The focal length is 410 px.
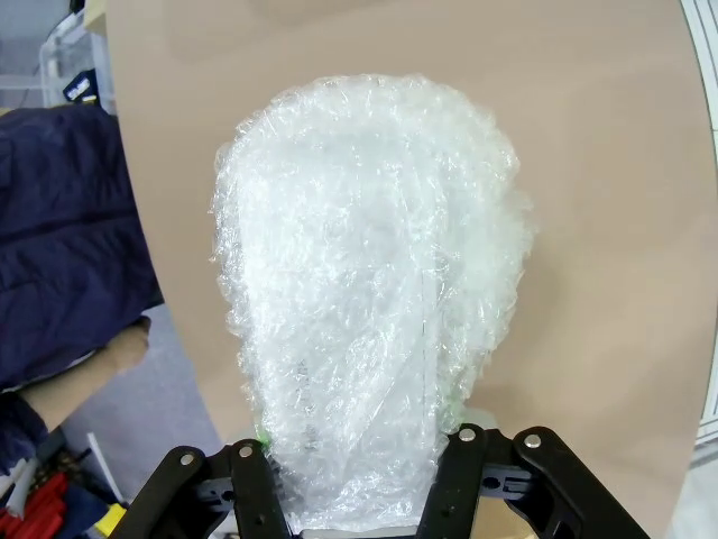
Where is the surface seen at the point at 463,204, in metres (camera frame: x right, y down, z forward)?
(0.022, -0.015, 0.086)

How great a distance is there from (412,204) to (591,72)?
0.320m

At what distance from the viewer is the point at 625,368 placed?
1.163ft

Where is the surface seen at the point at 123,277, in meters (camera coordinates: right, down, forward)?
(-0.326, 0.002, 0.492)

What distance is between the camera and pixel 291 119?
0.303 feet

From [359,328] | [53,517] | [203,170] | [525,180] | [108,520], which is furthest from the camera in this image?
[108,520]

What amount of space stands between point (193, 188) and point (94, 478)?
283.1 cm

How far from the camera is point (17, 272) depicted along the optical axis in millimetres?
328

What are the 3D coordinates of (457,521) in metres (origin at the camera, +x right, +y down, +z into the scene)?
(0.020, 0.052, 0.074)

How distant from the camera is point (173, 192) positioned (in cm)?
38.2

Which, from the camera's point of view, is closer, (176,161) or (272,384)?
(272,384)

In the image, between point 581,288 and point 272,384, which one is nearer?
point 272,384

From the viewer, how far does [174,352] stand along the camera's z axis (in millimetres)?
1636

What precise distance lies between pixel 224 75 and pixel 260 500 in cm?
36.8

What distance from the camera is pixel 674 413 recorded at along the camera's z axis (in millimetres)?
358

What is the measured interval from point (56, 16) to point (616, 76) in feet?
6.582

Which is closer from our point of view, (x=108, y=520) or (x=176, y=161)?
(x=176, y=161)

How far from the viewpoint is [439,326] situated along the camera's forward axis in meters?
0.088

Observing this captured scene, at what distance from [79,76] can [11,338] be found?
1465 mm

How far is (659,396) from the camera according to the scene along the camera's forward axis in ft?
1.167

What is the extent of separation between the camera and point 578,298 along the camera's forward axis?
344 mm

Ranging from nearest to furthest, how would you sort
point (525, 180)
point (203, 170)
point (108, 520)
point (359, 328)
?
1. point (359, 328)
2. point (525, 180)
3. point (203, 170)
4. point (108, 520)

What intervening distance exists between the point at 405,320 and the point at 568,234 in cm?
30.1
